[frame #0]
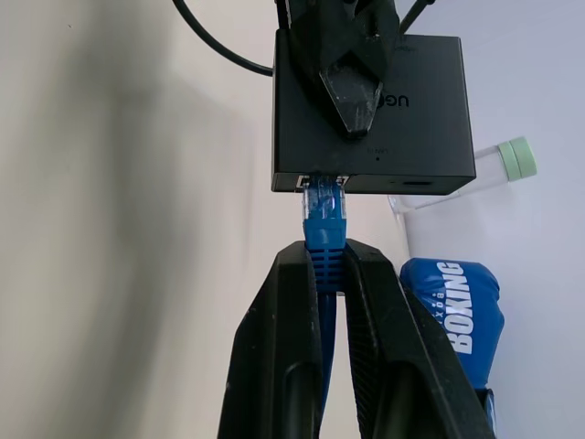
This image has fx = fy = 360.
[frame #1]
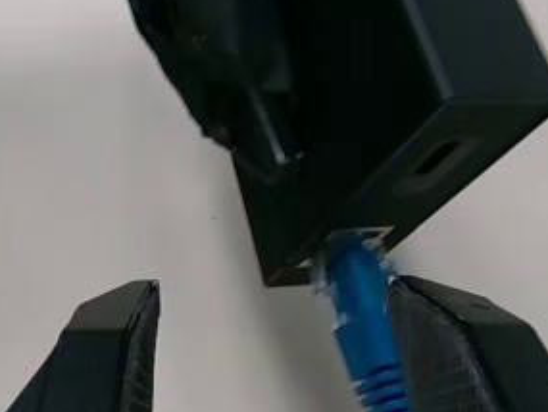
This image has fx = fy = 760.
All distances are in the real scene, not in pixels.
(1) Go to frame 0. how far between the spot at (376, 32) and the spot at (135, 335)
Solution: 13.8 cm
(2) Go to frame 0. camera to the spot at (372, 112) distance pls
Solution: 9.3 cm
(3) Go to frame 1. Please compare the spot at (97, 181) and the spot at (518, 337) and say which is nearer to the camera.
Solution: the spot at (518, 337)
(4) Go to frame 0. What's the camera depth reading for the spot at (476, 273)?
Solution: 56.4 cm
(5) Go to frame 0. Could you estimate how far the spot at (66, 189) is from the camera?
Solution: 13.6 cm
